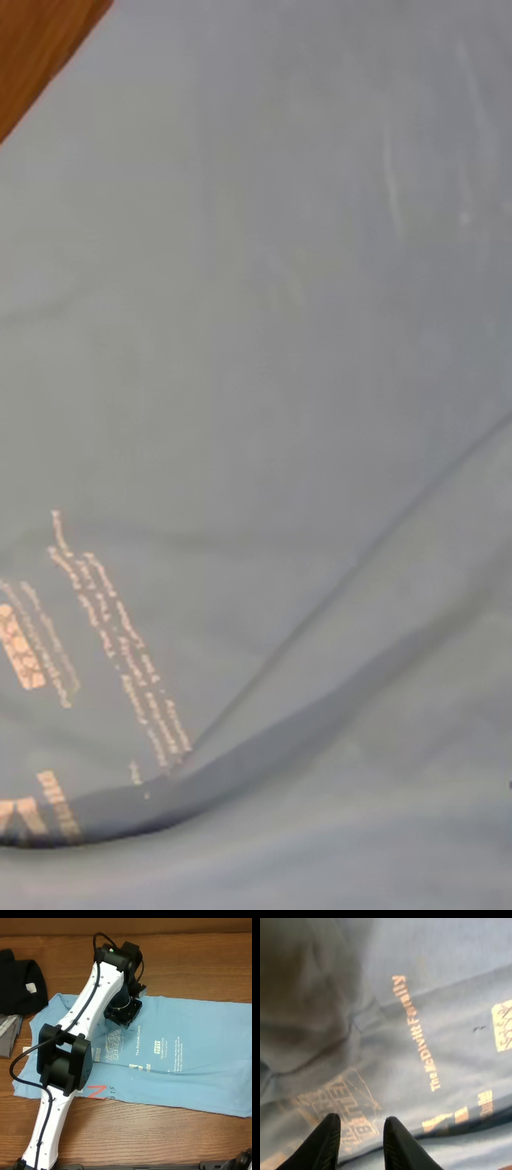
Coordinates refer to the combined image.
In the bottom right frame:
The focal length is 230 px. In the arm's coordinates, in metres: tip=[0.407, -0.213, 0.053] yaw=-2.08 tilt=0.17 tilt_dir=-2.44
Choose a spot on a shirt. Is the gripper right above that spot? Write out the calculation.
Shirt: at (453, 1003)
Going straight down, the gripper lands at: (349, 1052)
Gap right in the picture: about 0.066 m
Gap up in the picture: about 0.030 m
Picture right, in the arm's axes = (cos(yaw), sin(yaw)) = (cos(-2.08), sin(-2.08)) = (-0.487, -0.873)
Picture up, in the arm's axes = (-sin(yaw), cos(yaw)) = (0.873, -0.487)
Move = gap right * picture right + gap up * picture up = 0.066 * (-0.487, -0.873) + 0.030 * (0.873, -0.487) = (-0.006, -0.072) m
Target = tip + move = (0.407, -0.213) + (-0.006, -0.072) = (0.401, -0.285) m
Distance to move = sqrt((-0.006)^2 + (-0.072)^2) = 0.072 m
Lined up (within 0.02 m)? 0.072 >= 0.02, so no
